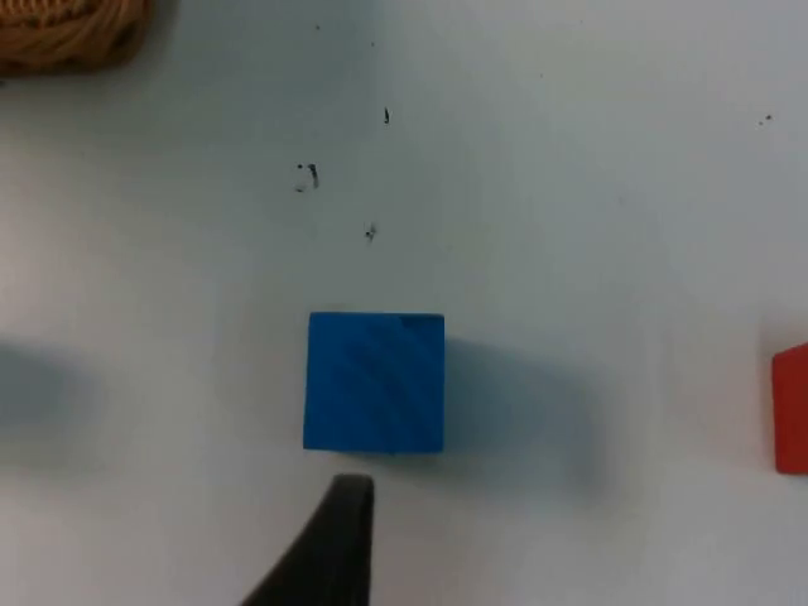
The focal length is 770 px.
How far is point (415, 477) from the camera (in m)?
0.313
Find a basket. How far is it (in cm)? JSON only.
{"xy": [46, 34], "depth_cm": 28.2}
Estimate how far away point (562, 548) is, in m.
0.306
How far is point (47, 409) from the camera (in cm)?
32.4
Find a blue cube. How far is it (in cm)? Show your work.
Position in the image: (374, 379)
Opposite edges: (373, 451), (375, 313)
Span in the image = √((375 - 373)² + (451 - 313)²) = 138 px
Actual span ≈ 4.9 cm
Depth = focal length · actual span / span in the image = 770 · 4.9 / 138 = 27.3 cm
